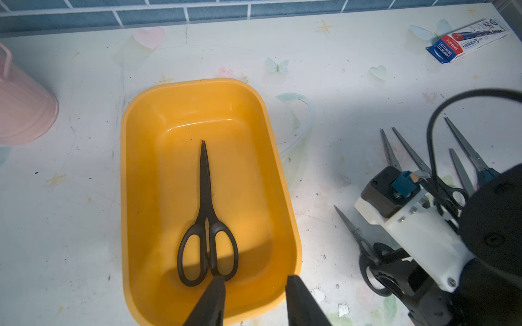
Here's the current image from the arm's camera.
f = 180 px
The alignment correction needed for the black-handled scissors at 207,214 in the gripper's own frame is 6 centimetres left and 6 centimetres down.
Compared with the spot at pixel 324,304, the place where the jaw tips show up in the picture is higher.
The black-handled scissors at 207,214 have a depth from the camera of 23 centimetres.
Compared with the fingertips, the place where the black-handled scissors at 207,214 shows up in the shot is higher.
